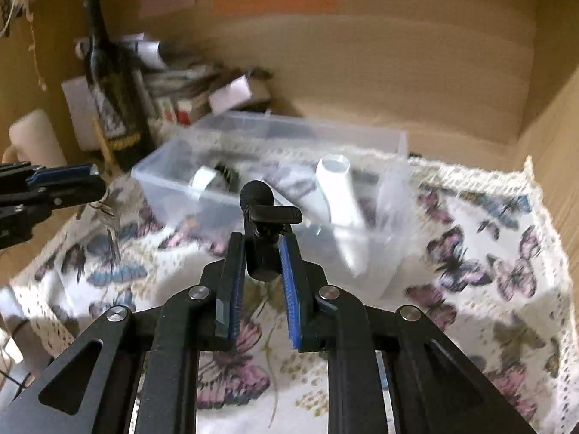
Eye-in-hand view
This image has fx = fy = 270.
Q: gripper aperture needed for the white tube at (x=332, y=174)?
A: about 3.2 centimetres
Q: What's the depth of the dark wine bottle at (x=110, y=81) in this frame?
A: about 32.0 centimetres
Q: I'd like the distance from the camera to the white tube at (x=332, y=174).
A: about 27.4 centimetres
